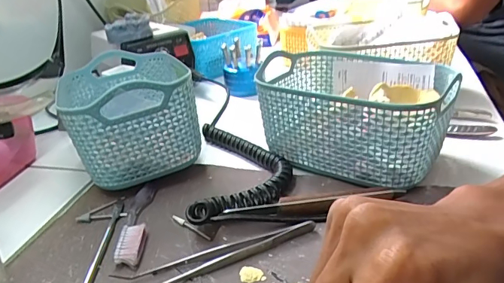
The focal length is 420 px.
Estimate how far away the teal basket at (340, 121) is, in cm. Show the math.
Edge pixels: (255, 83), (454, 109)
Physical size: about 19.0 cm
Apparent size = sqrt((454 - 255)^2 + (109 - 83)^2) = 201 px
Depth = focal length * physical size / apparent size = 420 * 19.0 / 201 = 39.7 cm
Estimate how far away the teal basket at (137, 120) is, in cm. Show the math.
Edge pixels: (58, 117), (198, 117)
Physical size: about 14.2 cm
Apparent size = 198 - 58 = 140 px
Depth = focal length * physical size / apparent size = 420 * 14.2 / 140 = 42.6 cm
